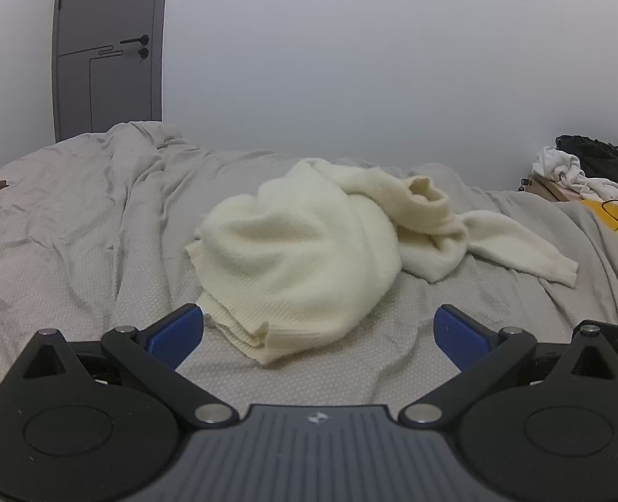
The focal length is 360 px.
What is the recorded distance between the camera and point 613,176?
0.827 metres

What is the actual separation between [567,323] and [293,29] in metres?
1.261

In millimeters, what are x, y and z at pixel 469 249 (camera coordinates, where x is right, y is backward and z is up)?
(265, -548, 0)

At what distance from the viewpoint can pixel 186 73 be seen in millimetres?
1306

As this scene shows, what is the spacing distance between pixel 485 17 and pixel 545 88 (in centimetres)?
35.8

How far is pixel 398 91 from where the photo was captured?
1181 millimetres

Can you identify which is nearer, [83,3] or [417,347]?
[417,347]

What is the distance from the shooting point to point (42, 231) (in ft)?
1.643

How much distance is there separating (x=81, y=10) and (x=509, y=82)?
2.056m

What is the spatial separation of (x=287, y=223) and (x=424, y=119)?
3.193ft

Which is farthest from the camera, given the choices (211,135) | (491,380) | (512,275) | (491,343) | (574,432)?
(211,135)

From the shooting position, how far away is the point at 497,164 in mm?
1222

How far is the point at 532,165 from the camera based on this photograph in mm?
1179

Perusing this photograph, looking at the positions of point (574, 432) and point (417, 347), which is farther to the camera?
point (417, 347)

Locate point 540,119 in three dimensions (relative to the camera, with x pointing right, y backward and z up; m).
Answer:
(0.895, -1.095, 0.504)

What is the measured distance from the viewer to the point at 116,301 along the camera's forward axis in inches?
15.24

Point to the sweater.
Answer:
[300,254]

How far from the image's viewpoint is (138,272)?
1.411 ft
